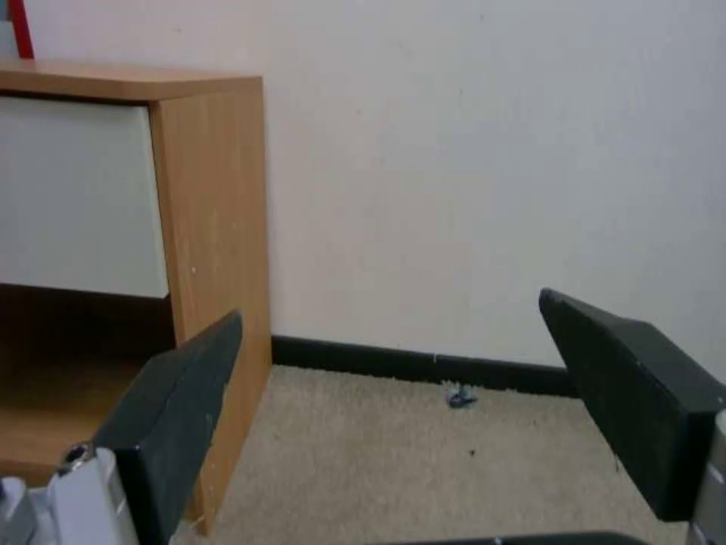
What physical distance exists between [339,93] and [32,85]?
418 mm

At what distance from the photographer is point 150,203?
0.370m

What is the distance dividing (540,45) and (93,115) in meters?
0.626

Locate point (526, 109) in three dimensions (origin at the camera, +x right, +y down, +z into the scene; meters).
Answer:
(0.281, -0.212, 0.633)

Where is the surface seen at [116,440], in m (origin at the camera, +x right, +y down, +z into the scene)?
(-0.050, 0.025, 0.073)

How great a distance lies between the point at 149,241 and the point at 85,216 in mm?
65

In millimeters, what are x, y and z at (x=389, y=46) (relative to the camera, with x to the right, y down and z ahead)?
(43, -284, 613)

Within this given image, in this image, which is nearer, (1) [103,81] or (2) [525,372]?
(1) [103,81]

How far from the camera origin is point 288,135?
26.30 inches

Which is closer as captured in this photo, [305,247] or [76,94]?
[76,94]

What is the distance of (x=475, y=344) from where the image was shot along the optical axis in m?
0.783

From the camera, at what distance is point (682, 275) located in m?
0.713

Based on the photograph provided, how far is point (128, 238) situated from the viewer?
0.381 meters

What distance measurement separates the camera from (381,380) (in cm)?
81.9

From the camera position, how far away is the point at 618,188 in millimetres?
667

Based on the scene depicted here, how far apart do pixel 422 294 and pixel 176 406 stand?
686mm

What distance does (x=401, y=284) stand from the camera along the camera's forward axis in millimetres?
748

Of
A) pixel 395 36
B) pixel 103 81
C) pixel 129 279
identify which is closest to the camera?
pixel 103 81

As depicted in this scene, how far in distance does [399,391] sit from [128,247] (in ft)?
1.870

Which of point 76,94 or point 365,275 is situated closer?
point 76,94

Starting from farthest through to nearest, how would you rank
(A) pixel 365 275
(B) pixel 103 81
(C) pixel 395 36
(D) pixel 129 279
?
(A) pixel 365 275 → (C) pixel 395 36 → (D) pixel 129 279 → (B) pixel 103 81

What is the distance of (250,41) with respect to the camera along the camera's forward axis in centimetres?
62.2

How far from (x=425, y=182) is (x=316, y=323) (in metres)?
0.315
